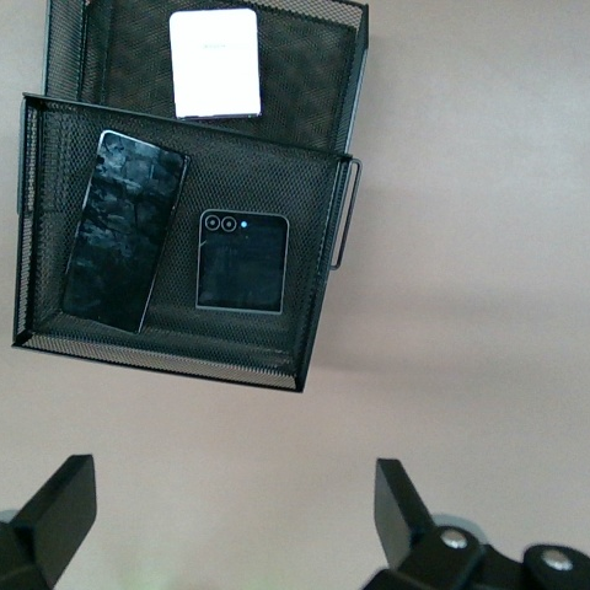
In which lateral direction, left or right, does the phone at (138, 177) sit relative to the gripper?
left
please estimate depth for the phone at (138, 177)
Use inches.
~15.2 inches
